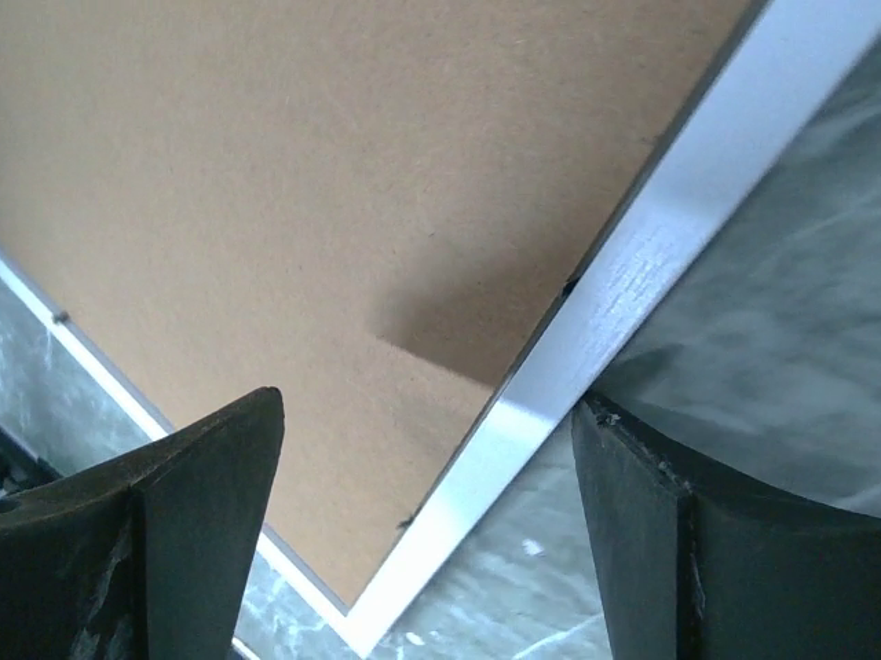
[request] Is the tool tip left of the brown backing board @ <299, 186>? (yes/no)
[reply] No.
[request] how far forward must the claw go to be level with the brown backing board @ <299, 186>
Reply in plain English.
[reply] About 6.6 centimetres.
